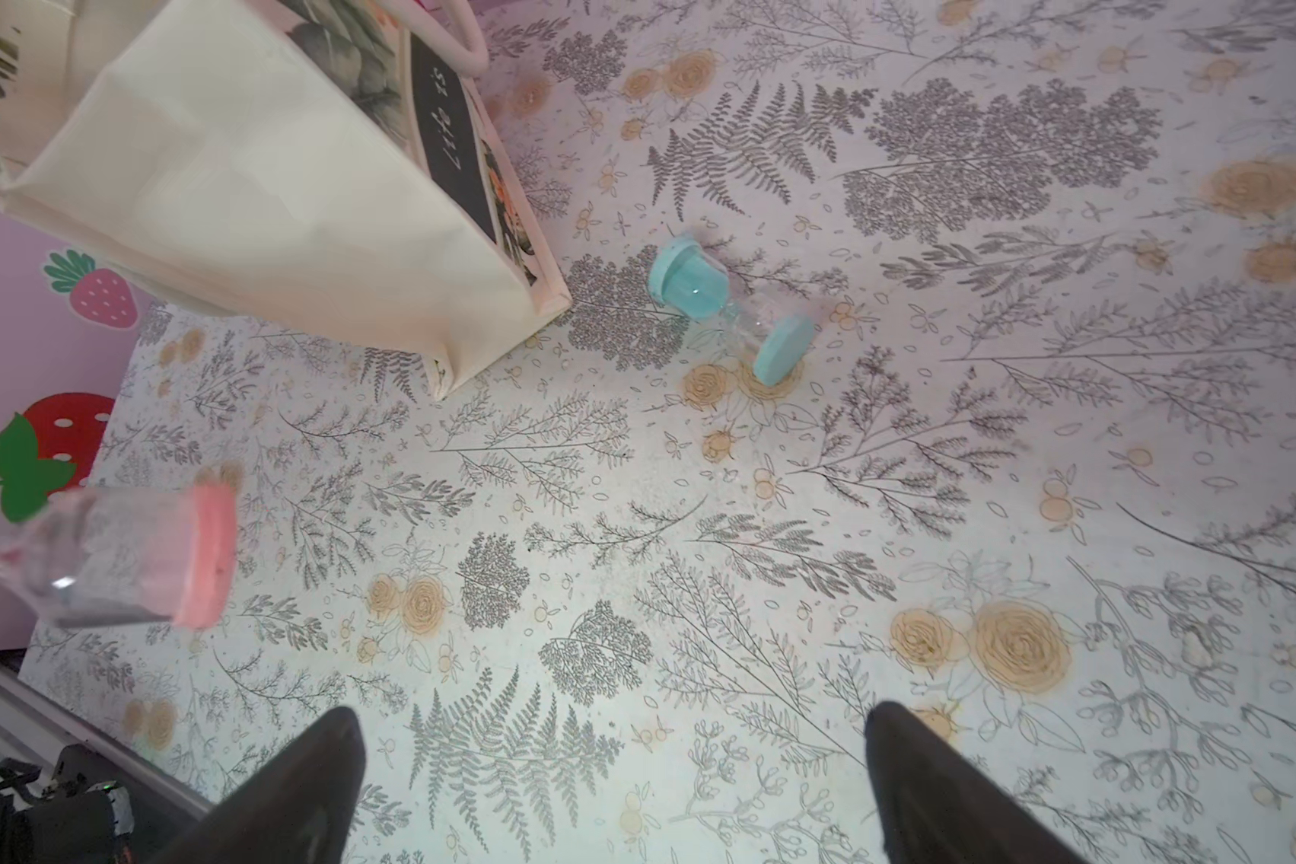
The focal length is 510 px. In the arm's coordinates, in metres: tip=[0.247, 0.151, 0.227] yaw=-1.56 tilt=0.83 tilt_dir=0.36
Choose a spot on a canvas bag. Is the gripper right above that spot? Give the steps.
Canvas bag: pixel (261, 150)
Spot straight below the gripper: (748, 662)
Error right in the picture ≈ -0.169 m
Error up in the picture ≈ 0.199 m
Picture right, in the arm's axes = (cos(yaw), sin(yaw)) = (cos(-1.56), sin(-1.56)) = (0.011, -1.000)
Picture up, in the arm's axes = (-sin(yaw), cos(yaw)) = (1.000, 0.011)
Move = error right × picture right + error up × picture up = -0.169 × (0.011, -1.000) + 0.199 × (1.000, 0.011) = (0.197, 0.171) m
Target = tip + move = (0.247, 0.151) + (0.197, 0.171) = (0.444, 0.322) m
Distance to move = √(0.197² + 0.171²) = 0.261 m
Lined up (within 0.02 m)? 0.261 ≥ 0.02, so no
